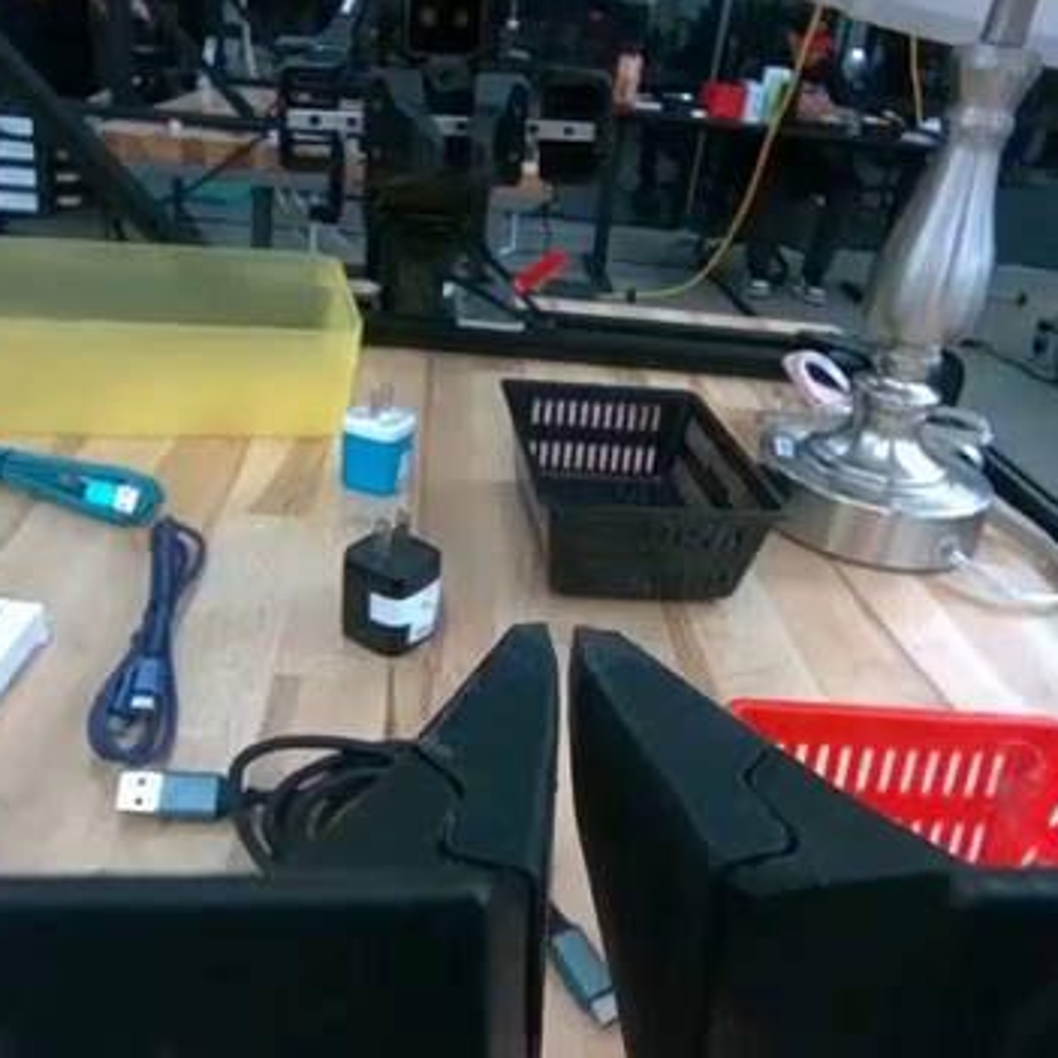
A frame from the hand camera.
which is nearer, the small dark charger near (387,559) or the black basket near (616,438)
the small dark charger
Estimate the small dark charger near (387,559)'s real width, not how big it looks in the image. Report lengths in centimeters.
3.7 cm
